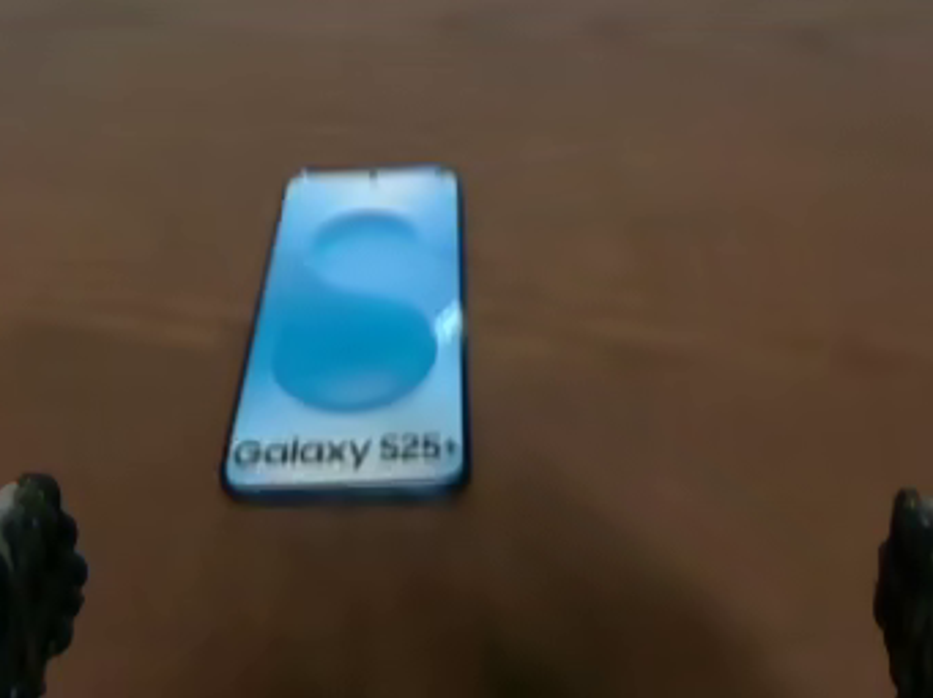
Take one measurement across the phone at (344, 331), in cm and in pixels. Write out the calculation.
Physical span ≈ 7.3 cm
Endpoints: (253, 333), (464, 330)
Span in the image = √((464 − 253)² + (333 − 330)²) = 211 px
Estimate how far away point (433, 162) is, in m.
0.402
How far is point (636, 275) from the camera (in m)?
0.345
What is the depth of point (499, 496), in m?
0.269
